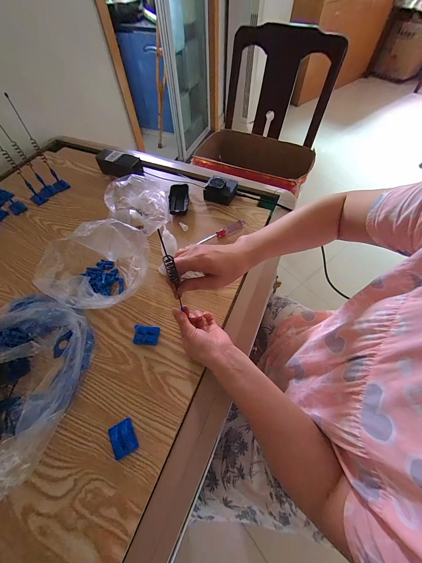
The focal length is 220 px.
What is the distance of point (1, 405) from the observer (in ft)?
1.170

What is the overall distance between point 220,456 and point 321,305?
3.558 feet

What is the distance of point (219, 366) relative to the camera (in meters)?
0.332

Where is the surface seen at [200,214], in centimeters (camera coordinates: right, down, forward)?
(-2.9, -17.8, 59.9)

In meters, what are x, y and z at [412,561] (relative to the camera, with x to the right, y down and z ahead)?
(0.152, 0.210, 0.168)

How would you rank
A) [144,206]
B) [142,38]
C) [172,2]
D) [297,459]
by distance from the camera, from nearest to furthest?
[297,459]
[144,206]
[172,2]
[142,38]

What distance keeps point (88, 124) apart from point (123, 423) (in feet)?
5.013

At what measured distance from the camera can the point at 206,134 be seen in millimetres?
2330

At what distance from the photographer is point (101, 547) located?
0.925ft

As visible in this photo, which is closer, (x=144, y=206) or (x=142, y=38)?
(x=144, y=206)

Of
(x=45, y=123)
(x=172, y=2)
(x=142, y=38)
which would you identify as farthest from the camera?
(x=142, y=38)

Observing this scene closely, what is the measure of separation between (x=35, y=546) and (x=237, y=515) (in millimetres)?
325

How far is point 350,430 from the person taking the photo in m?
0.249

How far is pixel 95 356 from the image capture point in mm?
406

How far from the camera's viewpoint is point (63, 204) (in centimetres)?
63.8

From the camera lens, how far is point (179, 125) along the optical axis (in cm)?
213.7

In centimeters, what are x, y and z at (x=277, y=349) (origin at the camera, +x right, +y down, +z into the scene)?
(15.8, 16.0, 53.0)

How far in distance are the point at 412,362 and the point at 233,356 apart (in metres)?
0.206

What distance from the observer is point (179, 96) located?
6.164 feet

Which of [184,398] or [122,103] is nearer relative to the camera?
[184,398]

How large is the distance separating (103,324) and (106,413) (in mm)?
154

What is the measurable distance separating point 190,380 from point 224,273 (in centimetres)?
20.4

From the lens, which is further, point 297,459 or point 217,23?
point 217,23
